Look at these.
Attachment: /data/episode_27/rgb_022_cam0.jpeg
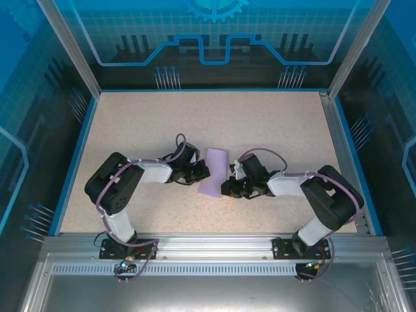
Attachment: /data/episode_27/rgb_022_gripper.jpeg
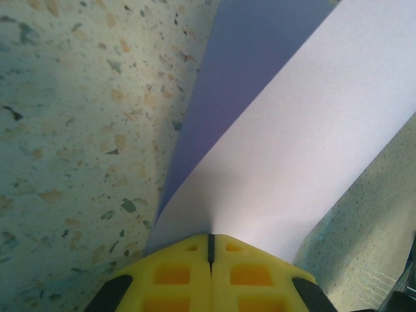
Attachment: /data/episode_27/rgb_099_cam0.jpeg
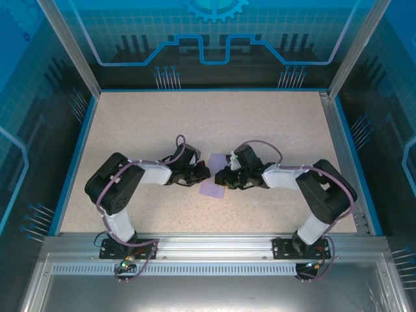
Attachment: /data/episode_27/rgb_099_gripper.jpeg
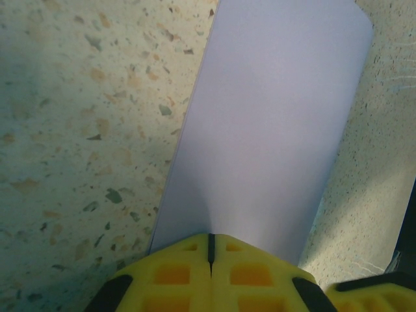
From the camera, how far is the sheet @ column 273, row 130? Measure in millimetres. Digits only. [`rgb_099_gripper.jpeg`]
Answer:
108
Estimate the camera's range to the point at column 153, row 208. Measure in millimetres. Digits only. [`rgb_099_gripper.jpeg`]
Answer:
75
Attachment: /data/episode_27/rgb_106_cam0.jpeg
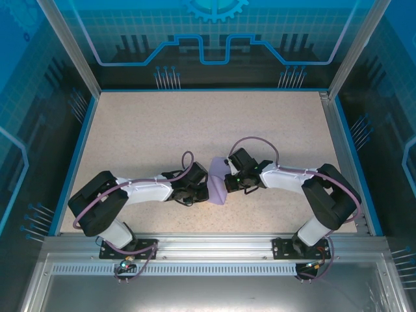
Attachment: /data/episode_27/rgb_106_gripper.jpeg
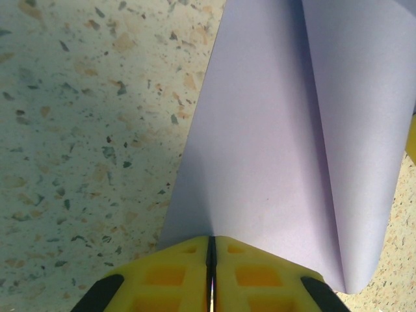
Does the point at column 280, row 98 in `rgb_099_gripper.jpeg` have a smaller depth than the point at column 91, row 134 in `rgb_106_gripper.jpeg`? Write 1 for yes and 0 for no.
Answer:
0
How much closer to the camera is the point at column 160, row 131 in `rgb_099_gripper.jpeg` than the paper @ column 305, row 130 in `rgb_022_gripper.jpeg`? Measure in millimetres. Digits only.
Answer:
45
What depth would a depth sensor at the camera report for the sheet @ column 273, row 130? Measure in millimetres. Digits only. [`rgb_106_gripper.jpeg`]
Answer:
90
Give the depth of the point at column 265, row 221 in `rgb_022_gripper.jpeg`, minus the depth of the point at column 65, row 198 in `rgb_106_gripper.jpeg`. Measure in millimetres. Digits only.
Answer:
47
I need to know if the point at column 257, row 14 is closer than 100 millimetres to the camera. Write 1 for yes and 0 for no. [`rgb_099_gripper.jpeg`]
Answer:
1
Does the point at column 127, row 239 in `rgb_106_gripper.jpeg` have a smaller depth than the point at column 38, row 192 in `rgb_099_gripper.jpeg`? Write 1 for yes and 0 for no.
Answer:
0
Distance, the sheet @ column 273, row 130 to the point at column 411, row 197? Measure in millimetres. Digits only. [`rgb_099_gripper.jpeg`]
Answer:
598
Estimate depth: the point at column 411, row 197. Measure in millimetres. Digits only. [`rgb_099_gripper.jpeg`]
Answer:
534
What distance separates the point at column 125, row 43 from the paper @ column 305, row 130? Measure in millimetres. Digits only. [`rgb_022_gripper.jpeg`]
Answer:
87
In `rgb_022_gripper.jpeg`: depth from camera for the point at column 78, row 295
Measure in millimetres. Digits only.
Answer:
67
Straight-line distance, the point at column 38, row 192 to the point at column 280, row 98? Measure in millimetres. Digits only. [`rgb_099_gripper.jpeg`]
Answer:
91
